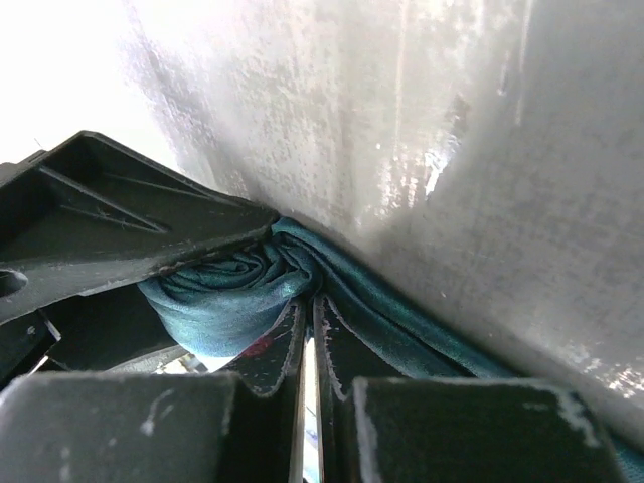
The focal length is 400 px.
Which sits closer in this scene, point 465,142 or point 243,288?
point 465,142

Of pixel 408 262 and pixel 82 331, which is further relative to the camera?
pixel 82 331

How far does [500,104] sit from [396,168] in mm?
28

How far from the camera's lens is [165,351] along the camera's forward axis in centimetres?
15.5

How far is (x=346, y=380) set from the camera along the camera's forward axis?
0.071 meters

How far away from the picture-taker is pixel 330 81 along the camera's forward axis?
8.3 centimetres

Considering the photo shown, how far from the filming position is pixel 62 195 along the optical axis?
0.135 meters

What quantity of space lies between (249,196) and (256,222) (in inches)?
0.85

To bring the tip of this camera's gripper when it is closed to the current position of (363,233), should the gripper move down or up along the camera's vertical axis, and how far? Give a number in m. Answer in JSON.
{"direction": "up", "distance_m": 0.023}

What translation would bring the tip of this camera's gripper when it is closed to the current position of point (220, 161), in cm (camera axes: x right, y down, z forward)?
(-3.5, -5.2, 0.1)

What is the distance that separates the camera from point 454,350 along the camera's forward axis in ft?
0.333

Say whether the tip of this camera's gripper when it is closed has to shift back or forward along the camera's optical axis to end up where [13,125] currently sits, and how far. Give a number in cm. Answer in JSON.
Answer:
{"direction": "forward", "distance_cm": 52.6}

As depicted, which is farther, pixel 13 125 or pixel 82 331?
pixel 13 125

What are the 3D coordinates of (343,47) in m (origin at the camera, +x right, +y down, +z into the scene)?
(0.004, -0.038, 0.075)

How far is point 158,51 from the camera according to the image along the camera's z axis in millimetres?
133

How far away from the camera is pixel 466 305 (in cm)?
9.5

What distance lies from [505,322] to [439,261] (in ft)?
0.065

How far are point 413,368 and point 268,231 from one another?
63 mm

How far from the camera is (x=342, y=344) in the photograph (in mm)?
93

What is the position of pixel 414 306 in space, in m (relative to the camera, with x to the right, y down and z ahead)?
(0.026, 0.017, 0.112)

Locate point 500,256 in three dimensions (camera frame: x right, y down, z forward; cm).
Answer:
(3.5, 0.2, 7.8)

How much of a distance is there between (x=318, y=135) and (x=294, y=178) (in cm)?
2.4

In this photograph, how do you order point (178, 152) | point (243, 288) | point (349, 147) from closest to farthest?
point (349, 147) < point (243, 288) < point (178, 152)

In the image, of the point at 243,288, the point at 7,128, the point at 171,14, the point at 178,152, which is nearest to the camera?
the point at 171,14

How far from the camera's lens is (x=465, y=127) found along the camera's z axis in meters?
0.066

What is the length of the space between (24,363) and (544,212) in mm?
186

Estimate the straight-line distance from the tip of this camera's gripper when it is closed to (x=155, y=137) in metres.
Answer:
0.113
